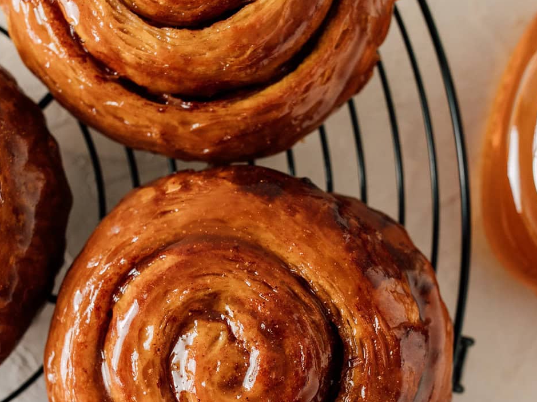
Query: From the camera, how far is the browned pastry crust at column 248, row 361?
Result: about 0.286 m
